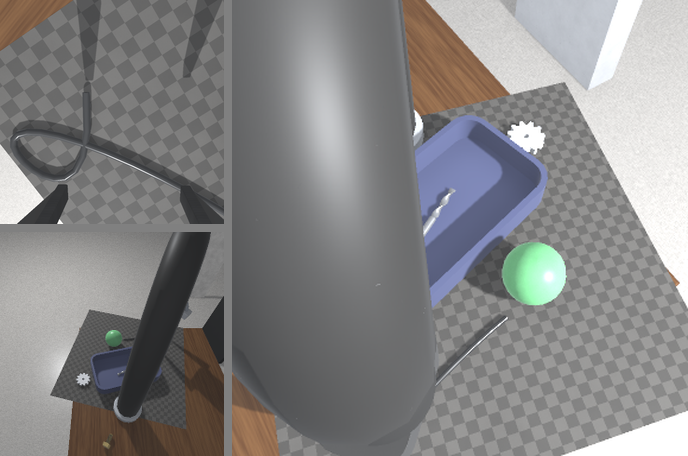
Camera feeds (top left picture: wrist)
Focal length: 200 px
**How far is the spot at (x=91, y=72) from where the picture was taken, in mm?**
Roughly 162 millimeters.

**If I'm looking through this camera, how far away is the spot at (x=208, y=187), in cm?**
17.5 centimeters or so.

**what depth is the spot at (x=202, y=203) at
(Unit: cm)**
Depth: 10.5 centimeters.

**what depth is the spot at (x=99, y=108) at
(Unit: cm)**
The depth is 16.7 centimeters.

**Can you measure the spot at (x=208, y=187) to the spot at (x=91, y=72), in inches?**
Close to 5.6 inches.

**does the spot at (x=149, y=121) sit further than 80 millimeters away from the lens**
yes

